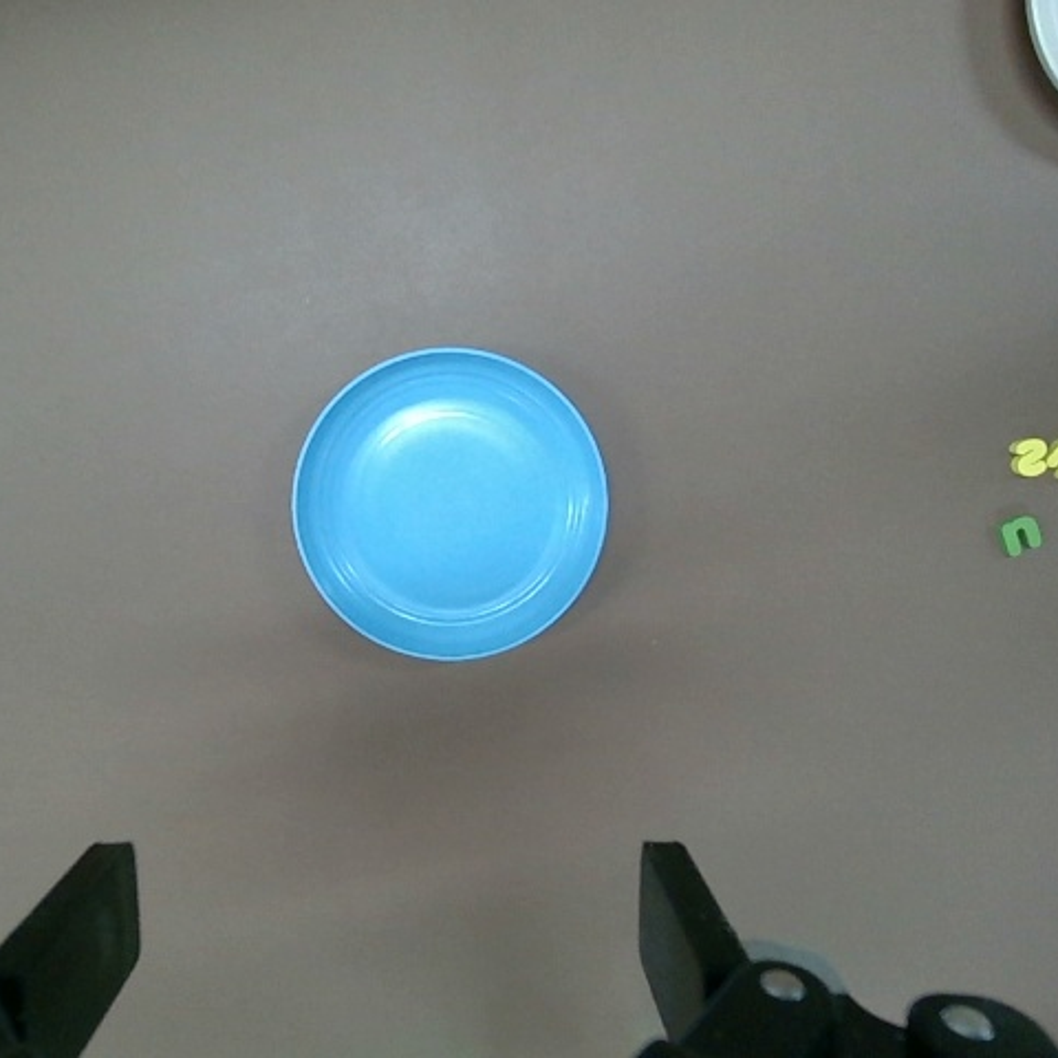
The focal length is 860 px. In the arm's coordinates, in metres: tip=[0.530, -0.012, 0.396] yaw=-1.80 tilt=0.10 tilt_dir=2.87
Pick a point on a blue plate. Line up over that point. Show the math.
Blue plate: pixel (450, 505)
Going straight down, the gripper lands at: (432, 518)
Error right in the picture ≈ 0.012 m
Error up in the picture ≈ 0.008 m
Picture right, in the arm's axes = (cos(yaw), sin(yaw)) = (cos(-1.80), sin(-1.80)) = (-0.227, -0.974)
Picture up, in the arm's axes = (-sin(yaw), cos(yaw)) = (0.974, -0.227)
Move = error right × picture right + error up × picture up = 0.012 × (-0.227, -0.974) + 0.008 × (0.974, -0.227) = (0.005, -0.014) m
New position = tip + move = (0.530, -0.012) + (0.005, -0.014) = (0.535, -0.026) m
Length of the move = √(0.005² + (-0.014)²) = 0.015 m
Lined up to begin with (within 0.02 m)? 0.015 < 0.02, so yes
